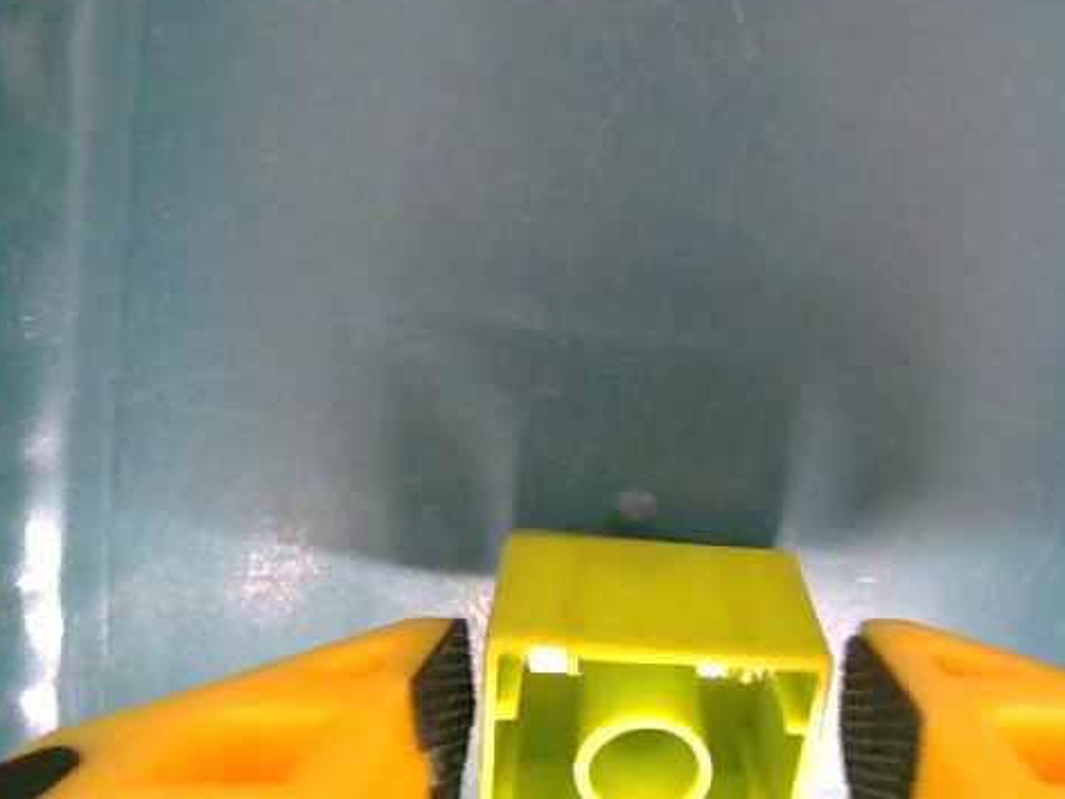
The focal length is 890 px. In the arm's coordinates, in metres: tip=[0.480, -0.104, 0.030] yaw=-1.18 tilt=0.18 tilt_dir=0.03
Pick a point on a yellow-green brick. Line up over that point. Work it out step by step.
Yellow-green brick: pixel (650, 619)
Where the gripper would land: (656, 660)
Offset right in the picture ≈ -0.001 m
Offset up in the picture ≈ 0.010 m
Picture right, in the arm's axes = (cos(yaw), sin(yaw)) = (cos(-1.18), sin(-1.18)) = (0.381, -0.925)
Picture up, in the arm's axes = (-sin(yaw), cos(yaw)) = (0.925, 0.381)
Move = offset right · picture right + offset up · picture up = -0.001 · (0.381, -0.925) + 0.010 · (0.925, 0.381) = (0.009, 0.005) m
New position = tip + move = (0.480, -0.104) + (0.009, 0.005) = (0.489, -0.099) m
Distance to move = √(0.009² + 0.005²) = 0.010 m
Lined up before moving (within 0.02 m)? 0.010 < 0.02, so yes
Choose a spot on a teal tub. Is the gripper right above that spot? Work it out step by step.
Teal tub: pixel (614, 127)
Where the gripper would land: (656, 660)
Offset right in the picture ≈ -0.004 m
Offset up in the picture ≈ 0.054 m
Picture right, in the arm's axes = (cos(yaw), sin(yaw)) = (cos(-1.18), sin(-1.18)) = (0.381, -0.925)
Picture up, in the arm's axes = (-sin(yaw), cos(yaw)) = (0.925, 0.381)
Move = offset right · picture right + offset up · picture up = -0.004 · (0.381, -0.925) + 0.054 · (0.925, 0.381) = (0.048, 0.024) m
New position = tip + move = (0.480, -0.104) + (0.048, 0.024) = (0.528, -0.080) m
Distance to move = √(0.048² + 0.024²) = 0.054 m
Lined up (within 0.02 m)? 0.054 ≥ 0.02, so no
